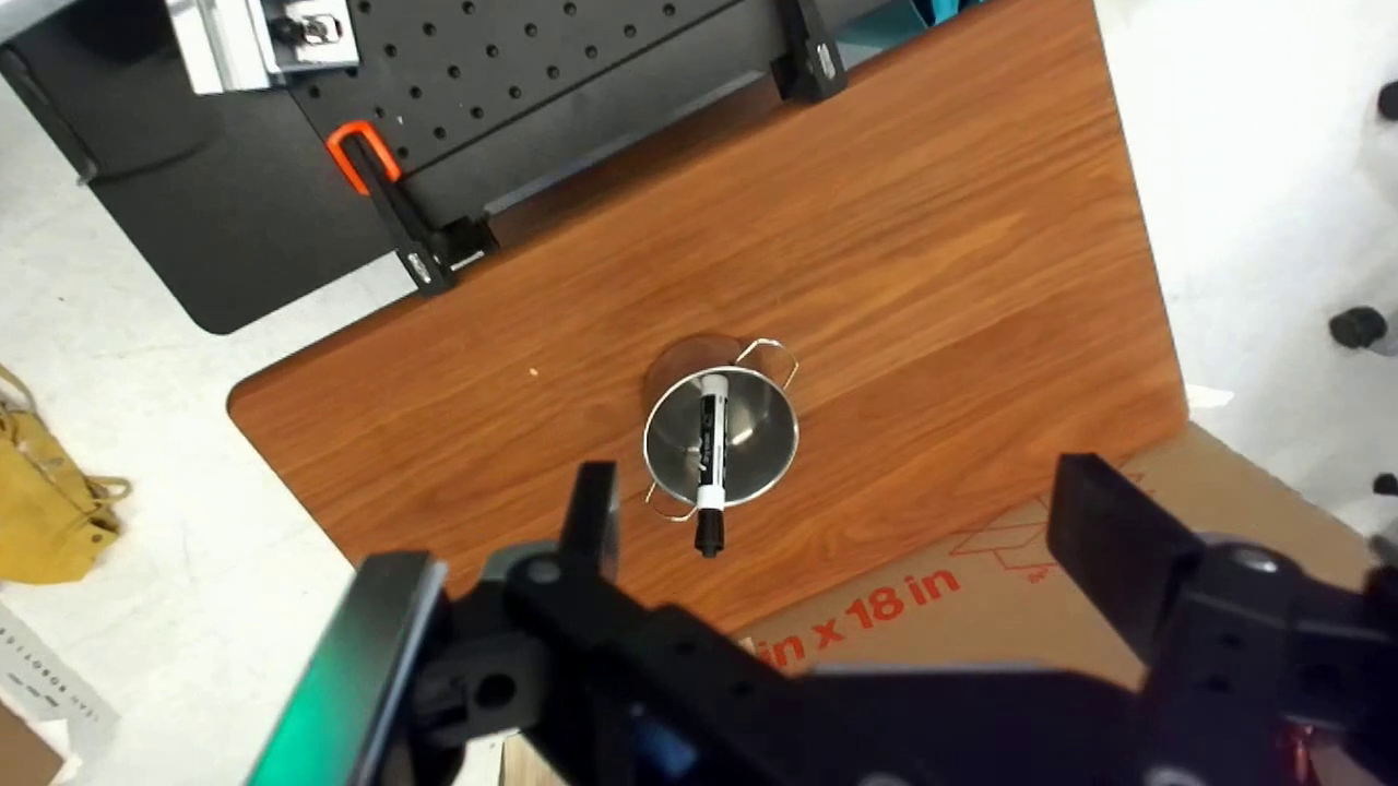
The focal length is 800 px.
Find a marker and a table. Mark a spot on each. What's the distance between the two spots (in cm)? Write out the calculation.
Marker: at (710, 463), depth: about 50.2 cm
Table: at (961, 240), depth: about 52.7 cm
Gap across the image: about 22.0 cm
Depth gap = 52.7 - 50.2 = 2.5 cm
Total distance = sqrt(gap across the image^2 + depth gap^2) = sqrt(22.0^2 + 2.5^2) = 22.1 cm
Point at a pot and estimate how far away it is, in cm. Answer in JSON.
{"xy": [771, 442], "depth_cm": 52.3}
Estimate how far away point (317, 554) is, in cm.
146.3
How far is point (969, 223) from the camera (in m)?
0.523
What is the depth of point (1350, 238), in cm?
151.7
